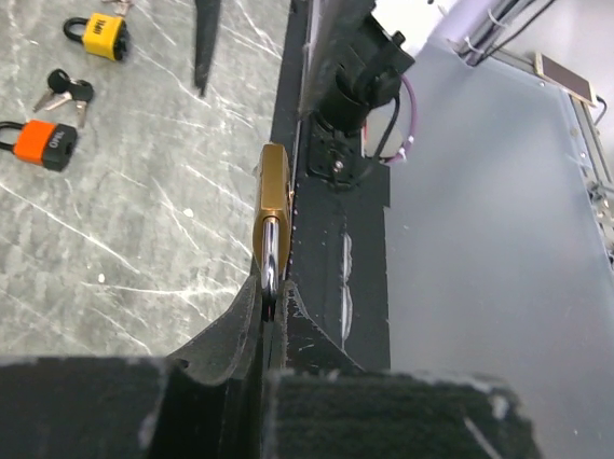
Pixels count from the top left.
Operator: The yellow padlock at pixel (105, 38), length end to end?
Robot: 3.1 inches
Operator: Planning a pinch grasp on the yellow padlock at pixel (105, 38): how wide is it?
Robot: 1.8 inches
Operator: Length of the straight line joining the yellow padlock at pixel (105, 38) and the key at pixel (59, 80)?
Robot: 2.9 inches
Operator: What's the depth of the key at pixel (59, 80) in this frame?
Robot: 17.2 inches
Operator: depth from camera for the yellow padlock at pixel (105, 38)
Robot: 18.3 inches
